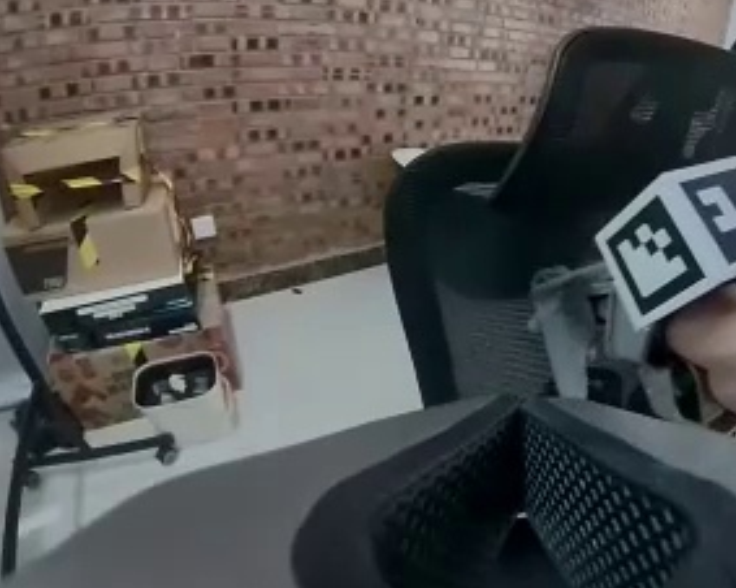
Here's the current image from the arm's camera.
Tell me if pixel column 183, row 147 is beyond 73 centimetres from the camera.
Yes
Which is nearer to the camera, would you say: the chair at column 552, row 209 or pixel column 279, row 227?
The chair at column 552, row 209
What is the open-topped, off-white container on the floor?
It looks like a small trash bin with some things inside.
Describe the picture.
A tilted indoor view shows a black mesh office chair, a cube with black-and-white markers near a hand, and cardboard boxes stacked by a brick-patterned wall.
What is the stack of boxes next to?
The brick-patterned wall.
